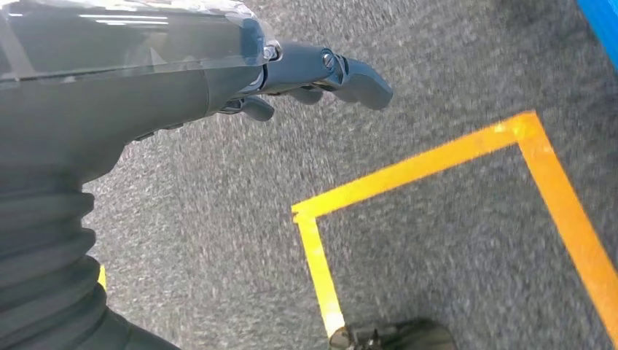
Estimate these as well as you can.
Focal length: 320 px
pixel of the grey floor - (219,219)
